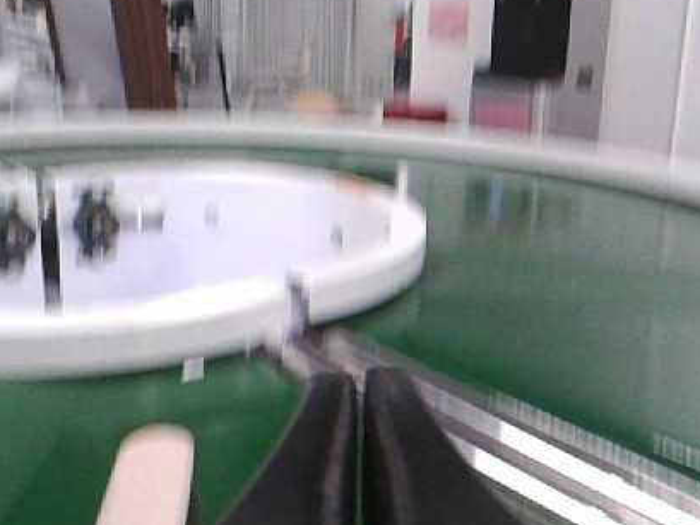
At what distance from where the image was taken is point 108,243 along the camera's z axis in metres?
1.13

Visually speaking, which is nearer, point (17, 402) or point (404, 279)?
point (17, 402)

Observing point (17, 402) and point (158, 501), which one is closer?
point (158, 501)

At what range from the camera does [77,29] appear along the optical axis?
2191 millimetres

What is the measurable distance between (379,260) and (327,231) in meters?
0.32

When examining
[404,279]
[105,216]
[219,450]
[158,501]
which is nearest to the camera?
[158,501]

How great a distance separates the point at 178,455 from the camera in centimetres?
41.4

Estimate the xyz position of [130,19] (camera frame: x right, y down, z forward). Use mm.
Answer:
(-519, -579, 1994)

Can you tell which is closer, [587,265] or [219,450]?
[219,450]

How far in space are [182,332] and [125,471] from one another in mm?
244

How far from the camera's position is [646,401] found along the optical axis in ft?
2.01

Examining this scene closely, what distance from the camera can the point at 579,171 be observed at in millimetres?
1412

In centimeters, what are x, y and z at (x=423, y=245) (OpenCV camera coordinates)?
(7.5, -1.7, 85.5)

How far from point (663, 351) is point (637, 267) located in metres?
0.24

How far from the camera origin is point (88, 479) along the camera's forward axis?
49.7 centimetres

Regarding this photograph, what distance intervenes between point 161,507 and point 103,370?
0.27 m

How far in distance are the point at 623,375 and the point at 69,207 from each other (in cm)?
74.1

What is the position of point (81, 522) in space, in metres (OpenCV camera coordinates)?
(-0.142, 0.138, 0.459)

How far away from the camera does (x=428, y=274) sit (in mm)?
892

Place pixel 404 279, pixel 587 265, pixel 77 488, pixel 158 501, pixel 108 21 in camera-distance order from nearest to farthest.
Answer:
pixel 158 501
pixel 77 488
pixel 404 279
pixel 587 265
pixel 108 21

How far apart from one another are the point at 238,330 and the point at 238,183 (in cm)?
51.5

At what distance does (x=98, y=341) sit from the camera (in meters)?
0.62

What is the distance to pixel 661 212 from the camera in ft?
3.84
